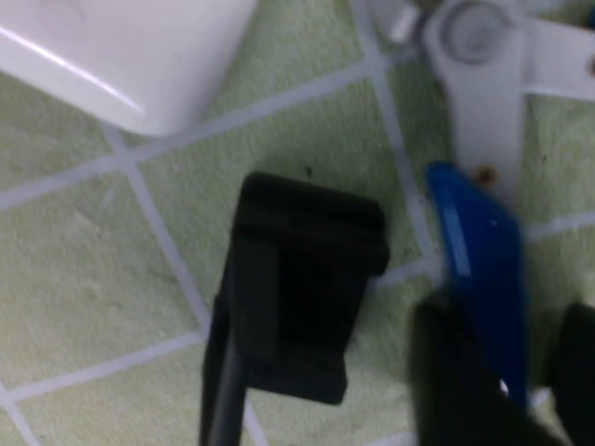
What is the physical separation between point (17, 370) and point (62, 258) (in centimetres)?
3.0

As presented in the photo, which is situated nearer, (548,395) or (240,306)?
(240,306)

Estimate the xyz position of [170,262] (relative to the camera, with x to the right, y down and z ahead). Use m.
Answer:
(-0.026, 0.008, 0.116)

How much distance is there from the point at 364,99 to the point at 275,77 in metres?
0.02

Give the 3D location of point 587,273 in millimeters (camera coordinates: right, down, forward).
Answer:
(59, 10, 116)

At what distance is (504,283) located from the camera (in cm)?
10.2

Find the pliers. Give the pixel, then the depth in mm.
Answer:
[484, 270], 101 mm

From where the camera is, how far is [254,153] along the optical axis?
0.11 m

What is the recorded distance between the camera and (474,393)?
0.249 ft

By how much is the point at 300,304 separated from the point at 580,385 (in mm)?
54

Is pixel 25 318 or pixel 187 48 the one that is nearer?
pixel 187 48

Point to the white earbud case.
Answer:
[121, 47]

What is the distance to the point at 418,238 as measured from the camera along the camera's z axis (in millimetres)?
114

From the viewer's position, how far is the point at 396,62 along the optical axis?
0.337 feet

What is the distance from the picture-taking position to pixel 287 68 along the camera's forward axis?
10.3 centimetres

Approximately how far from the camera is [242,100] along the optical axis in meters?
0.10

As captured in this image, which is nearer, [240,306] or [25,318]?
[240,306]

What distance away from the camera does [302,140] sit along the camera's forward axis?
0.11 meters

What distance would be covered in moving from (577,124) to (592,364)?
0.143ft
